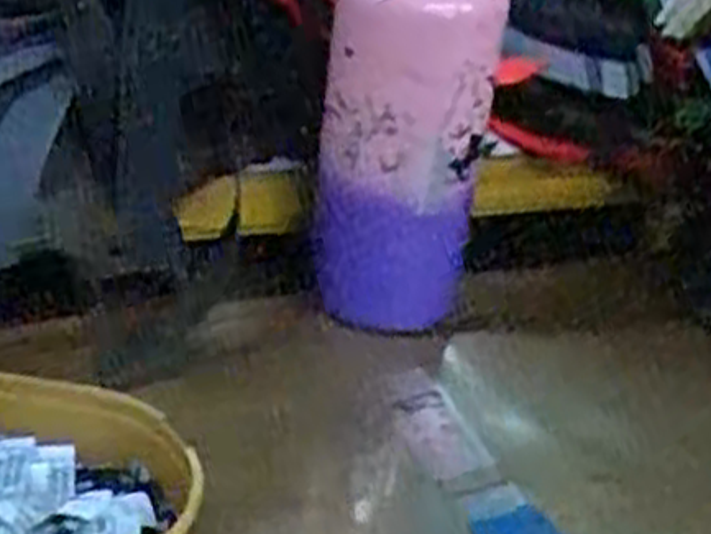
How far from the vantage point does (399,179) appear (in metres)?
0.655

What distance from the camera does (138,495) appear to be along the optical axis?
52.1 cm

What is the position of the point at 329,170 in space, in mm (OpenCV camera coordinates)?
(-14, -51, 677)

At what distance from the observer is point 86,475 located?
0.531m

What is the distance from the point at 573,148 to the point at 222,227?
0.754 ft

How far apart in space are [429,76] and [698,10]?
0.725 feet

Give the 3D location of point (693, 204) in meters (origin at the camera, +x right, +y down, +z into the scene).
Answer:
(0.191, -0.035, 0.742)

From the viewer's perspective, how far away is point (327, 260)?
0.685 meters

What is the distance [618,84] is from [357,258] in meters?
0.238

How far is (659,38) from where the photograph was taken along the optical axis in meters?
0.785

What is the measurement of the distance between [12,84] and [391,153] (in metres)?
0.204

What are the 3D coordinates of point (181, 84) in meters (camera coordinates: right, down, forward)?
(-0.114, -0.119, 0.843)

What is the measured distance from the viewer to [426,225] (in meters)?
0.699

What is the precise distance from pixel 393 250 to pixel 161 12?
0.670 ft

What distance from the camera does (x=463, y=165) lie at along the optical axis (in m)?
0.685

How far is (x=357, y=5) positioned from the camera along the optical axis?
2.052 ft

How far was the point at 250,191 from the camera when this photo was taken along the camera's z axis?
2.295 ft

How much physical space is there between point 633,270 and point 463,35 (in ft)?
0.655
